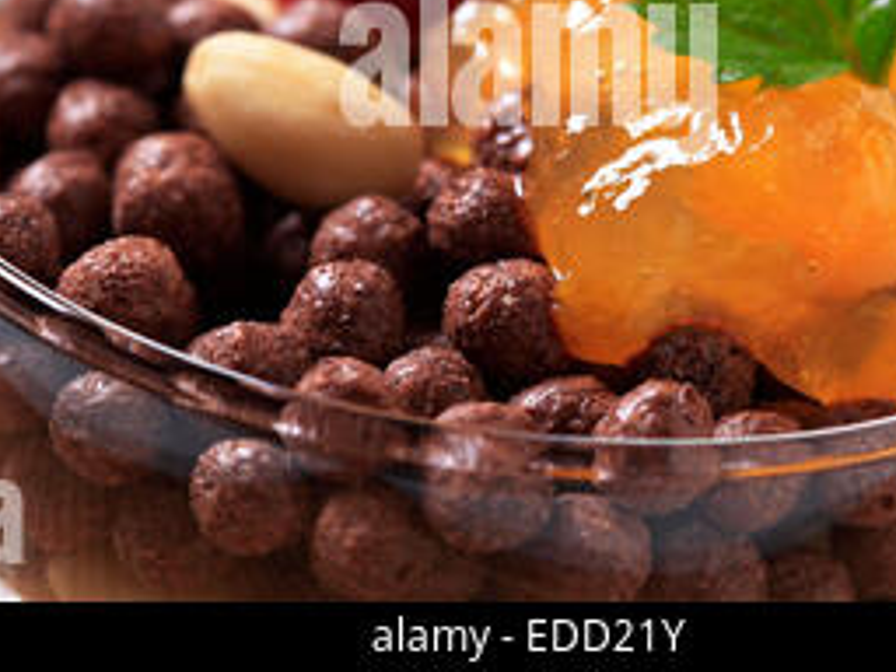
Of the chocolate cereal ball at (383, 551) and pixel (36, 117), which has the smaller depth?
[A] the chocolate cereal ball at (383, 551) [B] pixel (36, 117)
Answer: A
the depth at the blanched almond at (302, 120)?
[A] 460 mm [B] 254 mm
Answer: B
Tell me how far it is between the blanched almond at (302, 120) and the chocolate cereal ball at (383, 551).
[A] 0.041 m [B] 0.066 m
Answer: A
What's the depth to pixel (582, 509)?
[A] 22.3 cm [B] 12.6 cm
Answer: A
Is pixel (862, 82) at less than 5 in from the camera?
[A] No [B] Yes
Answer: A
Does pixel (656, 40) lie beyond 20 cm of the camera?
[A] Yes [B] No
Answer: A
